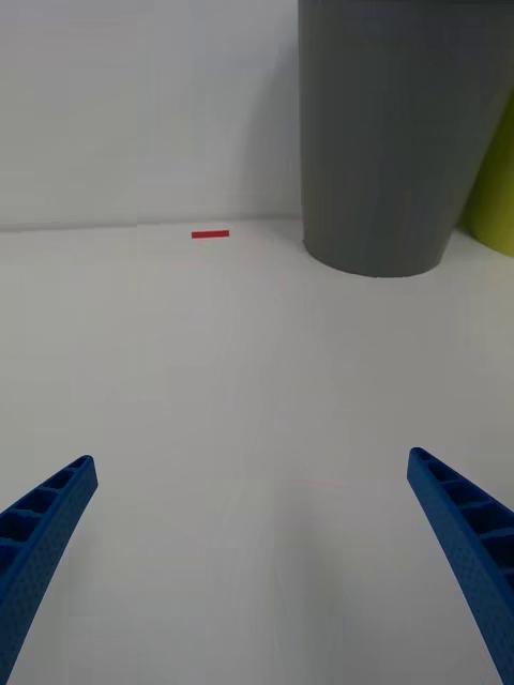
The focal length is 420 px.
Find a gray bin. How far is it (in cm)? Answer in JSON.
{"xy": [397, 130], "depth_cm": 33.5}
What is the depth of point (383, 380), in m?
0.300
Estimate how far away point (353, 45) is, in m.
0.312
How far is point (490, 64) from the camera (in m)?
0.303
